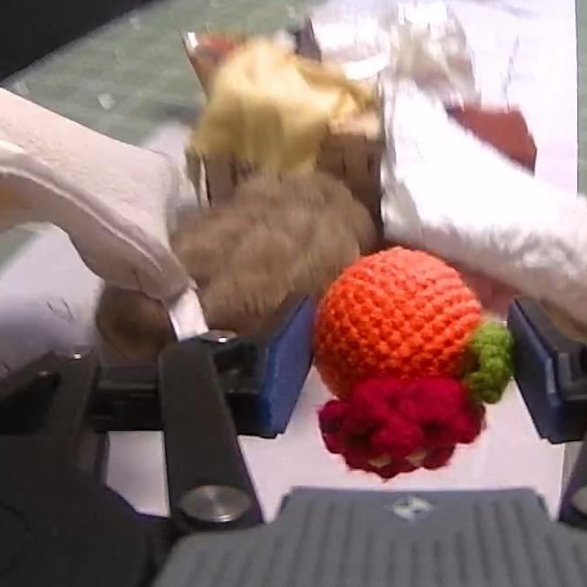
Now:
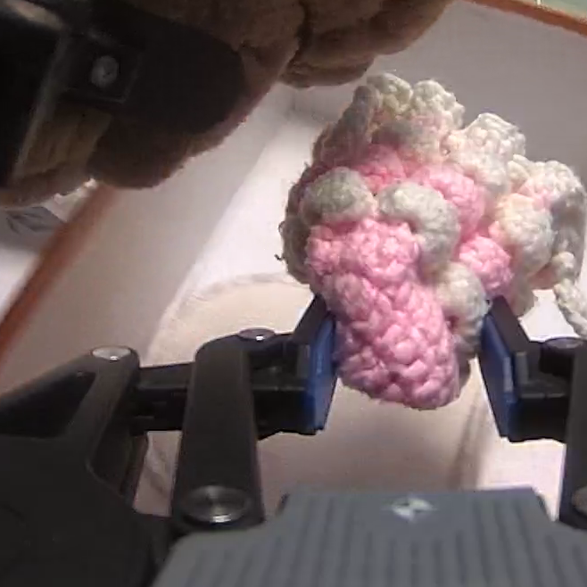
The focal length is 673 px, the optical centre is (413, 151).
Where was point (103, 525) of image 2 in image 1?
on the gripper
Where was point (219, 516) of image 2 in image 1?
on the gripper
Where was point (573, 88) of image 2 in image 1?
out of view
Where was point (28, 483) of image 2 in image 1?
on the gripper
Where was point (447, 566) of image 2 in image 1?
on the gripper
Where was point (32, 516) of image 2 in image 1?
on the gripper
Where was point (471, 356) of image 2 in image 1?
on the gripper
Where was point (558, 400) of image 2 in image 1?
on the gripper
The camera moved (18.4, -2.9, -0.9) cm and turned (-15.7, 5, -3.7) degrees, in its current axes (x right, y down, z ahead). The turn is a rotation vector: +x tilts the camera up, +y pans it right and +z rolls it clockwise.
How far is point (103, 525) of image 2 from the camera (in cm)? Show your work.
In image 1: it moves with the camera, so can't triangulate
Depth by eye ≈ 5.0 cm
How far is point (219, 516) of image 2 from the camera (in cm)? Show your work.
In image 1: it moves with the camera, so can't triangulate
Depth by eye ≈ 5.4 cm
